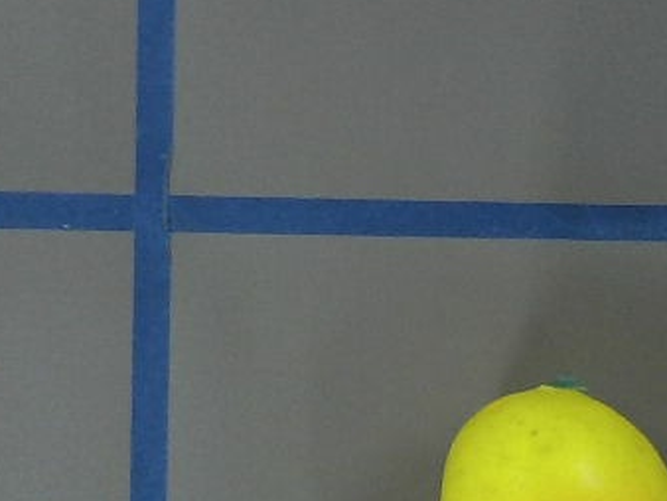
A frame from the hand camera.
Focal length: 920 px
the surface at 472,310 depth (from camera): 25 centimetres.
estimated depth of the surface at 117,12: 25 centimetres.
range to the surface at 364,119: 25 centimetres.
